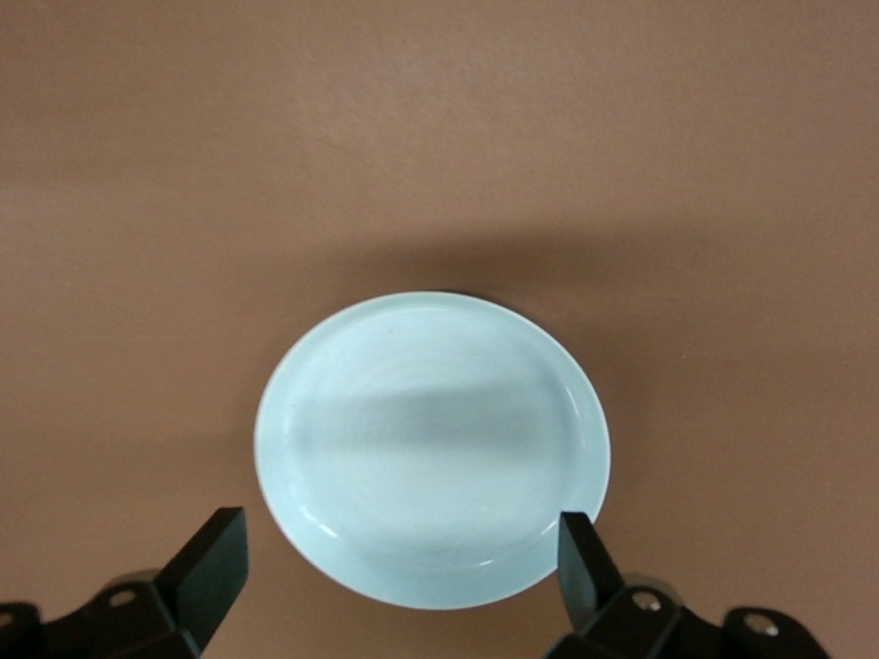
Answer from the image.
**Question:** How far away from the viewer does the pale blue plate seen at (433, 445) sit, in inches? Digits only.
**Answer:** 11.4

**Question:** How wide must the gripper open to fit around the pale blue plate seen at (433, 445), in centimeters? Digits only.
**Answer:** 19.1

